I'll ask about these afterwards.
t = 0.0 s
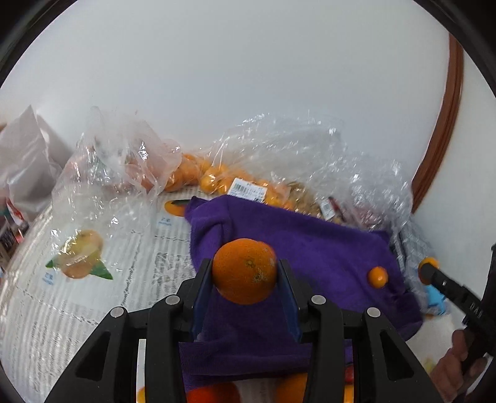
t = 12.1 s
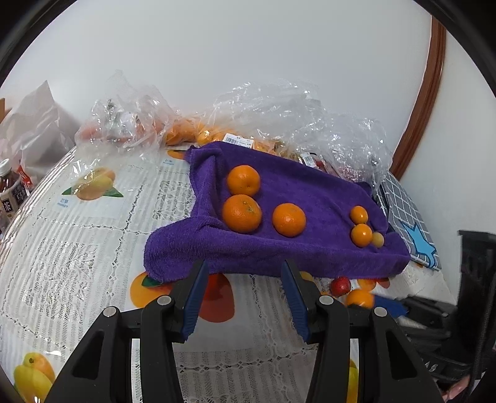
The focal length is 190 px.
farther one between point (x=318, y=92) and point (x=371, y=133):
point (x=318, y=92)
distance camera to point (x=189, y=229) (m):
0.139
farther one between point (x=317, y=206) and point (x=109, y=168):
point (x=317, y=206)
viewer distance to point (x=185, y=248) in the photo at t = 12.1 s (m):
0.138
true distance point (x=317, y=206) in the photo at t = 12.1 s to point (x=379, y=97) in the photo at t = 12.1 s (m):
0.501
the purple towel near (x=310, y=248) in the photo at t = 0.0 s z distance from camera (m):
0.279
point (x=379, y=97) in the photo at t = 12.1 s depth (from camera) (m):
0.414
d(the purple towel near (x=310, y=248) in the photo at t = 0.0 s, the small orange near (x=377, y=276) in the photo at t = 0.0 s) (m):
0.126
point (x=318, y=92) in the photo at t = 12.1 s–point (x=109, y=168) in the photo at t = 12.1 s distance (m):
0.500
